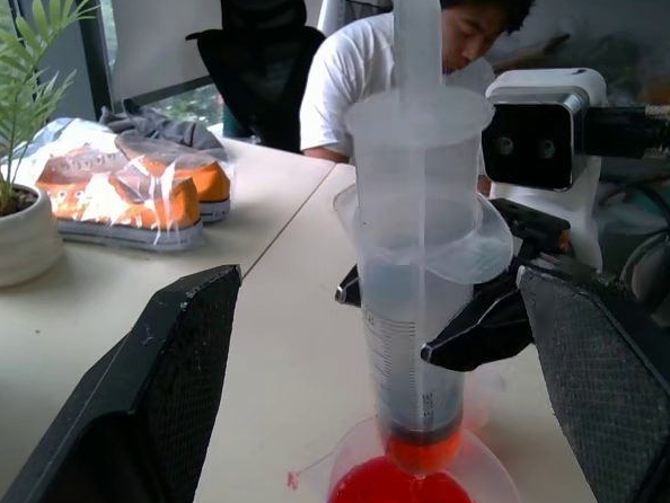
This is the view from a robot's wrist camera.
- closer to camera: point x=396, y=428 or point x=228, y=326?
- Point x=228, y=326
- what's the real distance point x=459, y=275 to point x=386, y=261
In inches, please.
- ~0.9 in
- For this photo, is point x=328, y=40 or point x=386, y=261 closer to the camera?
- Point x=386, y=261
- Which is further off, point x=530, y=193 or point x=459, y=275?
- Point x=530, y=193
